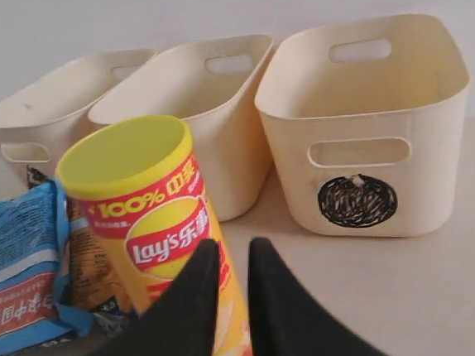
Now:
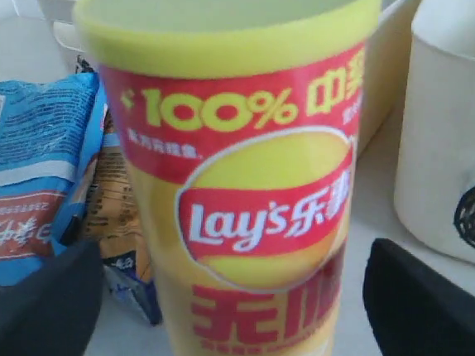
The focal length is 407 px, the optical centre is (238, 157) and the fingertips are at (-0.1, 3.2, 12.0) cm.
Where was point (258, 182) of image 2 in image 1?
[158, 228]
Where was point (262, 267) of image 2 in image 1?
[175, 265]
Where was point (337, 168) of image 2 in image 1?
[194, 211]
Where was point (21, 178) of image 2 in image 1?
[19, 270]
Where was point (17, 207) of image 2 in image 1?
[23, 290]
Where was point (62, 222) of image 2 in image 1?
[58, 290]
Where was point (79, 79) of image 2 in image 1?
[41, 189]
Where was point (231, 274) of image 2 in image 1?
[162, 274]
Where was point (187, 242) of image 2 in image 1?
[135, 264]
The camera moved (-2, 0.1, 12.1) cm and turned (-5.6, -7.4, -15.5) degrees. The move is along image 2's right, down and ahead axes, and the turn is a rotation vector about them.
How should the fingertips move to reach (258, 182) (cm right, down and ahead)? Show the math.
Match in image 1: (158, 228)
Lens distortion: too large to triangulate
Estimated depth: about 9.2 cm
Right of the camera = (x - centre x) * depth / focal length = (258 - 238) * 9.2 / 407 = 0.5 cm
Down from the camera = (y - centre y) * depth / focal length = (182 - 157) * 9.2 / 407 = 0.6 cm
From the fingertips = (right, down, depth) - fingertips = (0.5, 0.6, 9.2) - (-0.1, 3.2, 12.0) = (0.6, -2.6, -2.8) cm
Would closing now pinch that exact spot? no
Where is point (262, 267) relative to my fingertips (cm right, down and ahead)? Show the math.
Match in image 1: (175, 265)
Lens distortion: small
Corrected for the turn = (175, 265) rotated by (5.6, 7.4, 15.5) degrees = (208, 210)
Shift in y = 210 - 267 = -57 px
Pixels from centre = 210 - 157 = 53 px
Depth = (focal length * move down - pixels from centre * move ahead) / shift = (407 * 0.1 - 53 * 12.1) / (-57) = (40.7 - 641.3) / (-57) = -600.6 / (-57) = 10.5 cm
Right of the camera = (x - centre x) * depth / focal length = (262 - 238) * 10.5 / 407 = 0.6 cm
Down from the camera = (y - centre y) * depth / focal length = (267 - 157) * 10.5 / 407 = 2.8 cm
From the fingertips = (right, down, depth) - fingertips = (0.6, 2.8, 10.5) - (-0.1, 3.2, 12.0) = (0.7, -0.4, -1.5) cm
Would closing now pinch that exact spot? yes
